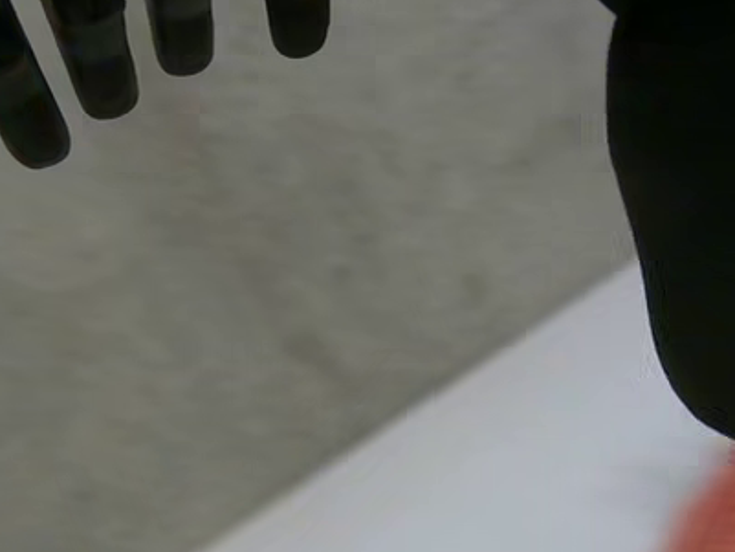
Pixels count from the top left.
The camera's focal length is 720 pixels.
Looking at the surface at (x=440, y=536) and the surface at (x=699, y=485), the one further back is the surface at (x=440, y=536).
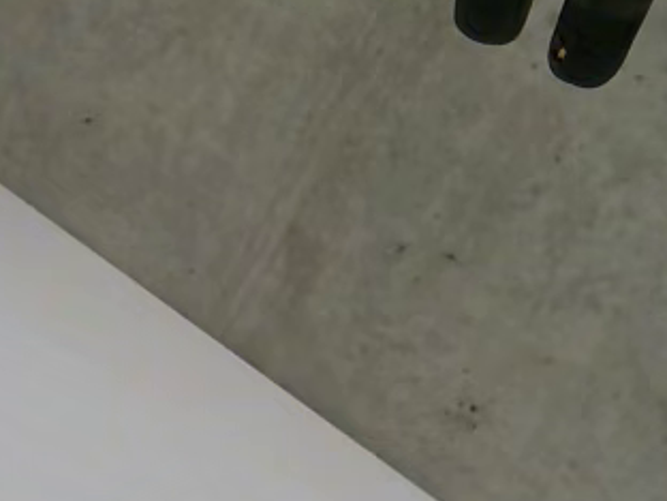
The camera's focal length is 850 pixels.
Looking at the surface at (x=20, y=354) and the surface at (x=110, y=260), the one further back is the surface at (x=110, y=260).
